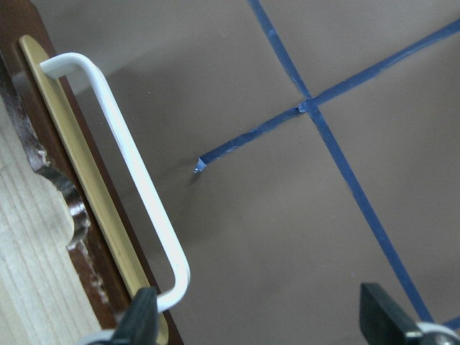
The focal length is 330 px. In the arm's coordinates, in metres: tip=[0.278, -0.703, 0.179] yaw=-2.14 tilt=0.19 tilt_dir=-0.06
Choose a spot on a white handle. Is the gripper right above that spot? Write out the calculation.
White handle: pixel (61, 65)
Spot straight below the gripper: (261, 241)
Error right in the image ~ -0.113 m
Error up in the image ~ 0.127 m
Image right, in the arm's axes = (cos(yaw), sin(yaw)) = (cos(-2.14), sin(-2.14)) = (-0.539, -0.842)
Image up, in the arm's axes = (-sin(yaw), cos(yaw)) = (0.842, -0.539)
Move = error right * image right + error up * image up = -0.113 * (-0.539, -0.842) + 0.127 * (0.842, -0.539) = (0.168, 0.027) m
Target = tip + move = (0.278, -0.703) + (0.168, 0.027) = (0.446, -0.676) m
Distance to move = sqrt(0.168**2 + 0.027**2) = 0.170 m
Lined up (within 0.02 m)? 0.170 >= 0.02, so no
